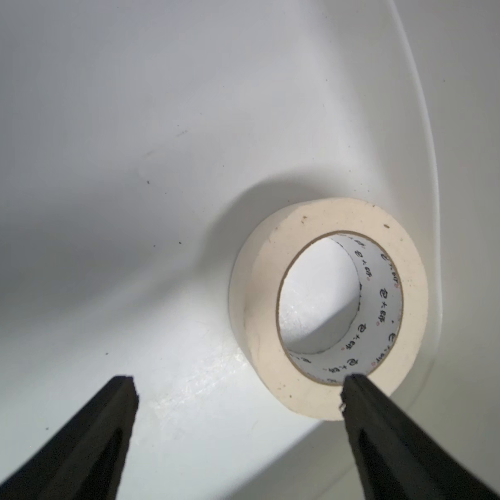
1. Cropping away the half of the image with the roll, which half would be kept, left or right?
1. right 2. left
2
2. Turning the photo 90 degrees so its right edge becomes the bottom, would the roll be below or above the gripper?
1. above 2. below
2
